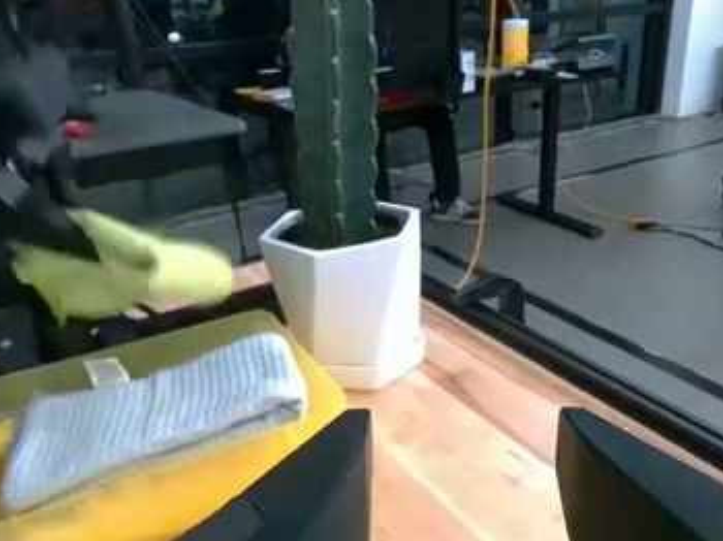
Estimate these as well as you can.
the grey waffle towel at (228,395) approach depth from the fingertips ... 33.2 centimetres
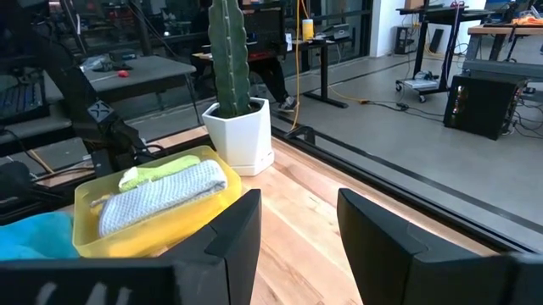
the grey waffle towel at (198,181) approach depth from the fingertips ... 32.2 centimetres
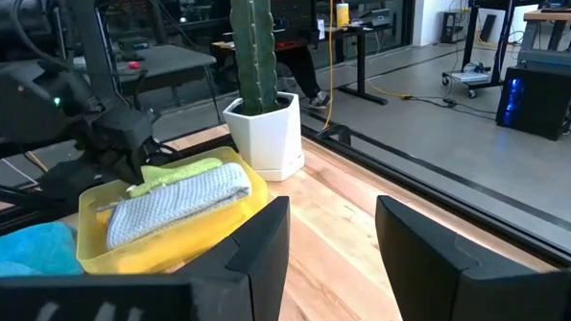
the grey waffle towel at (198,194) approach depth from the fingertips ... 31.1 centimetres
